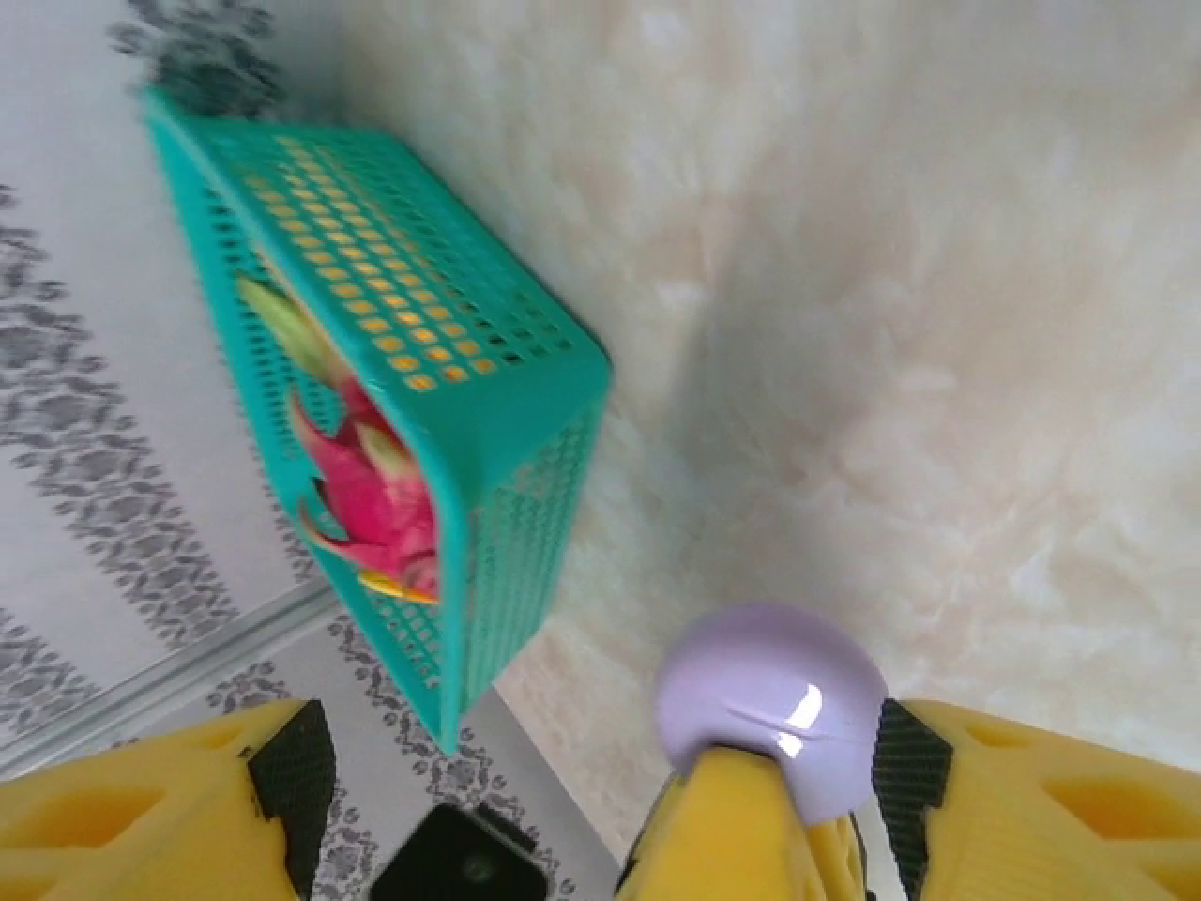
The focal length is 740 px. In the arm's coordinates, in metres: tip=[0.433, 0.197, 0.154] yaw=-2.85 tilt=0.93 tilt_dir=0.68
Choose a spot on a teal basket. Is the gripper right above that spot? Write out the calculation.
Teal basket: pixel (473, 361)
Spot straight below the gripper: (1116, 332)
Offset right in the image ~ -0.171 m
Offset up in the image ~ -0.074 m
Image right, in the arm's axes = (cos(yaw), sin(yaw)) = (cos(-2.85), sin(-2.85)) = (-0.958, -0.287)
Image up, in the arm's axes = (-sin(yaw), cos(yaw)) = (0.287, -0.958)
Move = offset right * image right + offset up * image up = -0.171 * (-0.958, -0.287) + (-0.074) * (0.287, -0.958) = (0.143, 0.120) m
New position = tip + move = (0.433, 0.197) + (0.143, 0.120) = (0.576, 0.317) m
Distance to move = sqrt(0.143**2 + 0.120**2) = 0.187 m
Lined up (within 0.02 m)? 0.187 >= 0.02, so no
